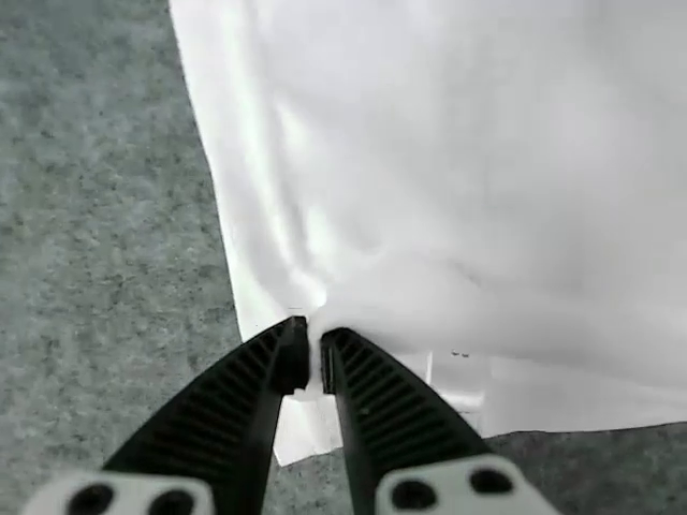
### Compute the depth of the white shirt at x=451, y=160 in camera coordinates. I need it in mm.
140

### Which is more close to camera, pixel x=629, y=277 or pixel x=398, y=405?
pixel x=398, y=405

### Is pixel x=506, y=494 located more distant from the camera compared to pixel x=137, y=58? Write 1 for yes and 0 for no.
0

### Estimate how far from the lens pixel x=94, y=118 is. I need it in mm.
135

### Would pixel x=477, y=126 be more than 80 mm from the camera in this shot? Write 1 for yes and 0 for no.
1

